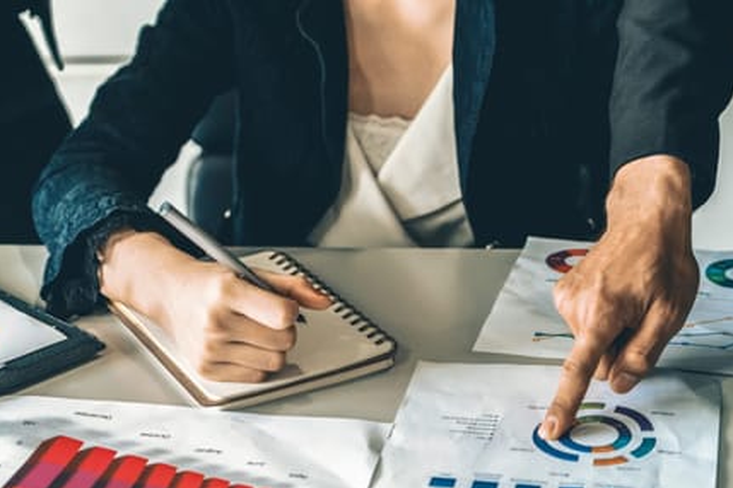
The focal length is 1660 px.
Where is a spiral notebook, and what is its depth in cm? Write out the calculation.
Position in the image: (308, 360)
Endpoints: (154, 354), (393, 340)
Apparent span = √((393 − 154)² + (354 − 340)²) = 239 px
Physical span ≈ 15.7 cm
Depth = focal length × physical span ÷ apparent span = 1660 × 15.7 ÷ 239 = 109.0 cm
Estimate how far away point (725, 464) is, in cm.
95.8
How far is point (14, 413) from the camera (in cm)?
106.3
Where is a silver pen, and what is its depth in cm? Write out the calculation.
Position in the image: (214, 248)
Endpoints: (159, 205), (304, 319)
Apparent span = √((304 − 159)² + (319 − 205)²) = 184 px
Physical span ≈ 12.2 cm
Depth = focal length × physical span ÷ apparent span = 1660 × 12.2 ÷ 184 = 110.1 cm
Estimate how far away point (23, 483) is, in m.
0.98
